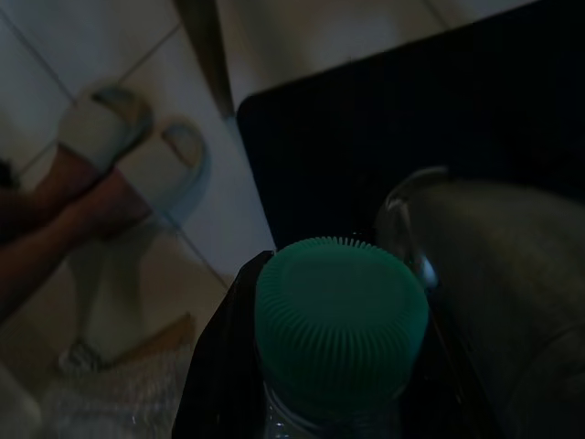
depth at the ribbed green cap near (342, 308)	2.5 in
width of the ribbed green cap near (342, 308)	1.2 in
